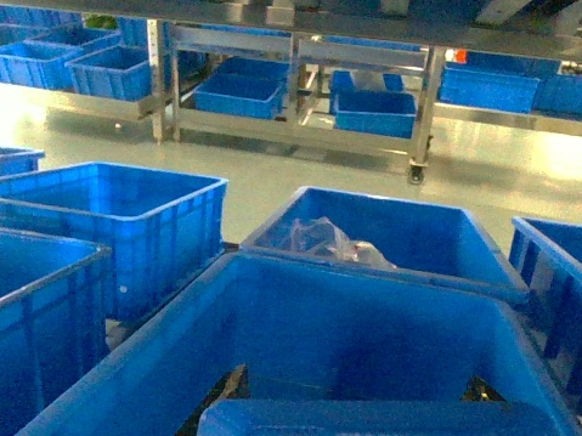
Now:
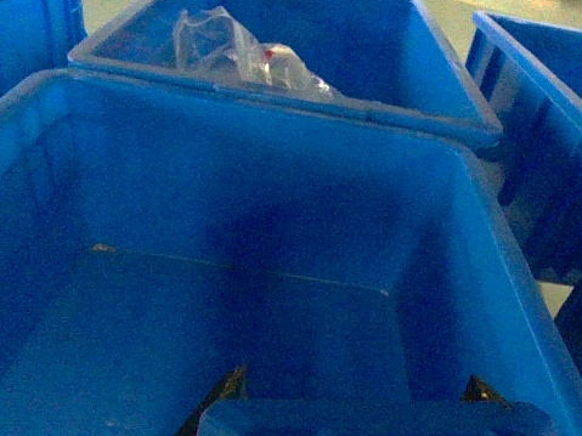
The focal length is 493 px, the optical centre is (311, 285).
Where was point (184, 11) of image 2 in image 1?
[297, 220]
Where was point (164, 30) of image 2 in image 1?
[284, 232]
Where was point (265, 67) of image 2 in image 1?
[354, 256]
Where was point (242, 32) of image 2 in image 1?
[339, 232]
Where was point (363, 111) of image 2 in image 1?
[427, 278]
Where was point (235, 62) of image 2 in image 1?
[333, 252]
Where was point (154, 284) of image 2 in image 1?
[276, 398]
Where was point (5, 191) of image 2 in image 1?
[204, 320]
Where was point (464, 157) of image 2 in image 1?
[501, 307]
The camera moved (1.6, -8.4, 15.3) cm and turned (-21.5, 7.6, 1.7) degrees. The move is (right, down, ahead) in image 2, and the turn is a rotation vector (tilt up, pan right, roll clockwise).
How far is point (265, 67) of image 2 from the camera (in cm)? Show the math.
In image 1: (354, 256)
Lens distortion: small
With the camera's turn undone = (354, 256) rotated by (21.5, -7.6, -1.7) degrees = (285, 56)
Parallax in x = 285 − 265 = 20 px
Pixels from centre = 285 − 311 = -26 px
Depth = (focal length × move right − pixels from centre × move ahead) ÷ parallax = (493 × 1.6 − (-26) × 15.3) ÷ 20 = (788.8 − (-397.8)) ÷ 20 = 1186.6 ÷ 20 = 59.3 cm
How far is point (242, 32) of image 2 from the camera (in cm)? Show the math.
In image 1: (339, 232)
Lens distortion: small
With the camera's turn undone = (339, 232) rotated by (21.5, -7.6, -1.7) degrees = (267, 26)
Parallax in x = 267 − 242 = 25 px
Pixels from centre = 267 − 311 = -44 px
Depth = (focal length × move right − pixels from centre × move ahead) ÷ parallax = (493 × 1.6 − (-44) × 15.3) ÷ 25 = (788.8 − (-673.2)) ÷ 25 = 1462 ÷ 25 = 58.5 cm
